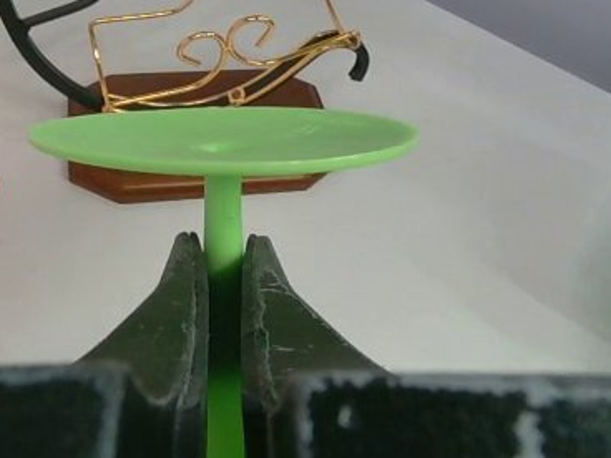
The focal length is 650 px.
What depth does the camera see pixel (535,176) at? Answer: The picture puts pixel (535,176) at a depth of 56.6 centimeters.
Which lies at the greater depth: pixel (555,229) or pixel (542,93)? Answer: Between pixel (555,229) and pixel (542,93), the one lying at greater depth is pixel (542,93).
For my depth test, please say which of pixel (110,102) and pixel (102,428) is the farther object. Answer: Seen from the camera, of pixel (110,102) and pixel (102,428) the further one is pixel (110,102).
distance from pixel (173,344) to pixel (535,176)? Answer: The direct distance between pixel (173,344) and pixel (535,176) works out to 52.7 centimeters.
Would pixel (173,344) be farther from the viewpoint than pixel (40,423)? Answer: Yep
